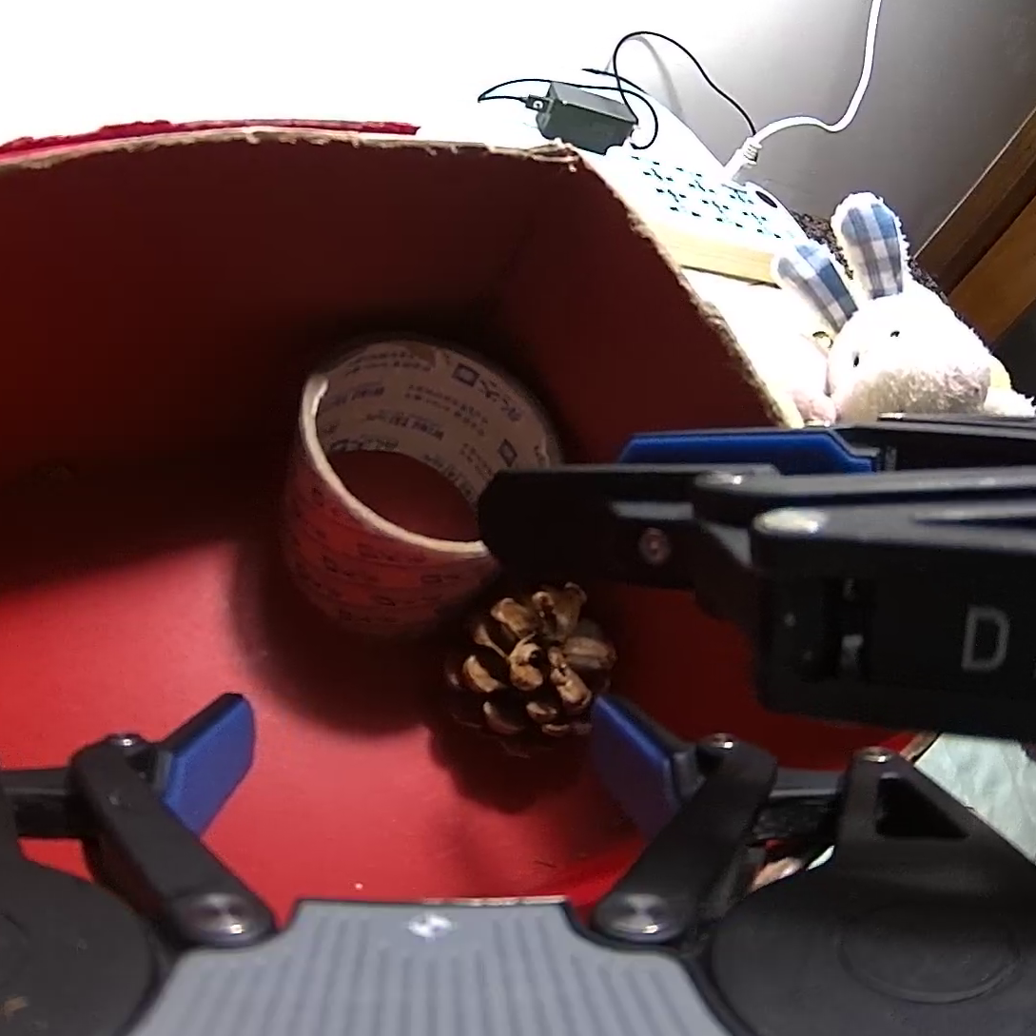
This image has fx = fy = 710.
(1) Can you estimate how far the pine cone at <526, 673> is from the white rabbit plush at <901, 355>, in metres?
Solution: Close to 0.199 m.
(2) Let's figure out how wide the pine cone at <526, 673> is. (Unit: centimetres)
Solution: That'd be about 5.1 cm.
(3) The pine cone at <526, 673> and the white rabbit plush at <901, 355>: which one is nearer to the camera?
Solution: I'd say the pine cone.
